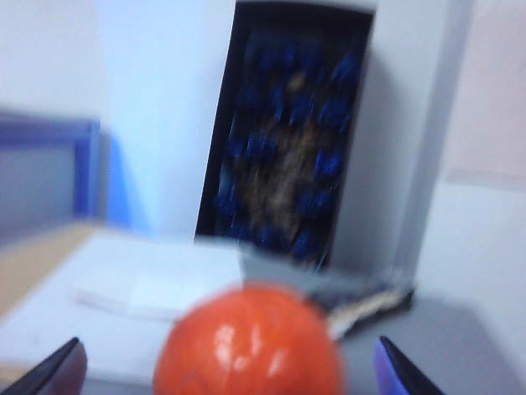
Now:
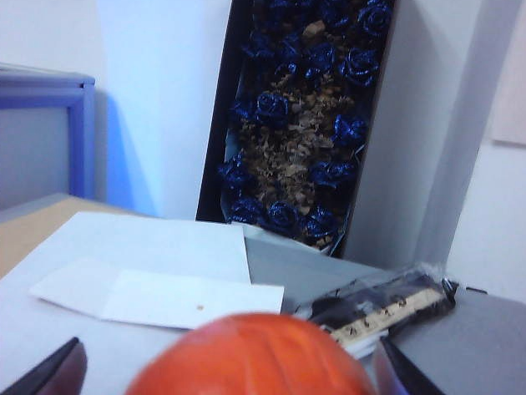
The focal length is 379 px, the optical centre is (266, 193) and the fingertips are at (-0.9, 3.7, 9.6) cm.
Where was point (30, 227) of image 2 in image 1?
[57, 248]
